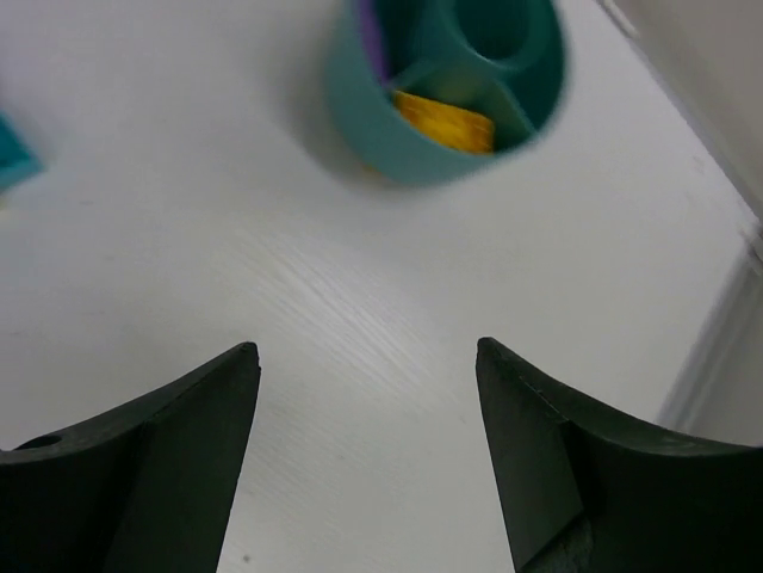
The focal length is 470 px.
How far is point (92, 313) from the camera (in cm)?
28.0
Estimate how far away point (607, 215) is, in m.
0.433
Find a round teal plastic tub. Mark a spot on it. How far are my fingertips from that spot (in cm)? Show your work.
Where the fingertips would meet: pixel (367, 351), depth ~ 14.9 cm
Round teal plastic tub: pixel (451, 60), depth ~ 25.8 cm
Forward = object depth - fingertip depth = 25.8 - 14.9 = 10.9 cm
Right of the fingertips ~ 4.2 cm
Down from the fingertips ~ -14.6 cm
Distance = sqrt(forward**2 + right**2 + down**2) = sqrt(10.9**2 + 4.2**2 + (-14.6)**2) = 18.7 cm
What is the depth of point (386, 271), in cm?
35.0
